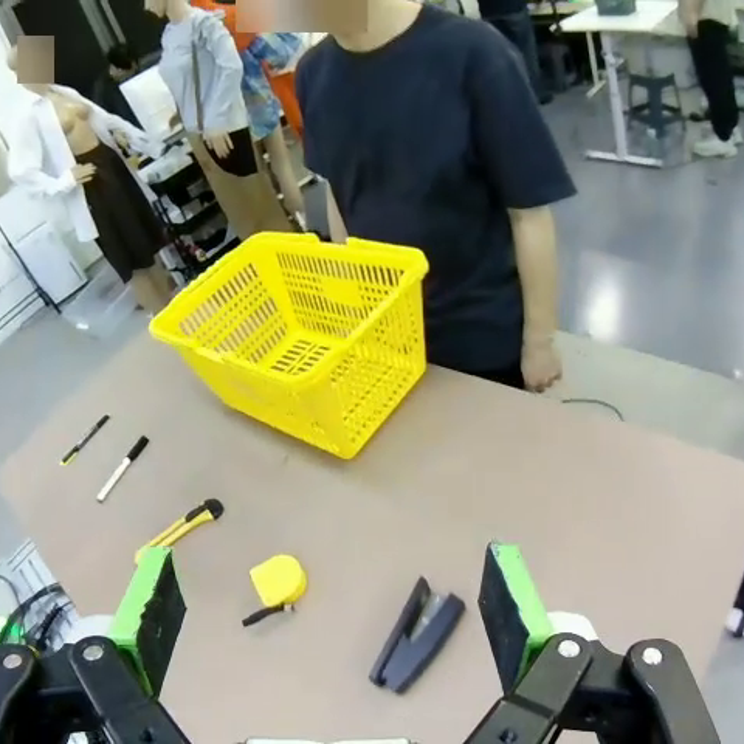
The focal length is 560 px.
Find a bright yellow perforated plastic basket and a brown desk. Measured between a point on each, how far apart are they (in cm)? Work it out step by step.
Bright yellow perforated plastic basket: pixel (293, 334), depth ≈ 96.7 cm
Brown desk: pixel (572, 496), depth ≈ 58.2 cm
Difference in the image plane ≈ 39.6 cm
Depth difference = 96.7 − 58.2 = 38.5 cm
Straight-line distance = √(difference in the image plane² + depth difference²) = √(39.6² + 38.5²) = 55.2 cm
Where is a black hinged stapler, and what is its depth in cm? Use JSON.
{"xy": [417, 633], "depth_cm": 51.2}
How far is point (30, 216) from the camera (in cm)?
393.5
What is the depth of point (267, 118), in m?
2.535
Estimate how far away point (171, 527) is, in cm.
74.5
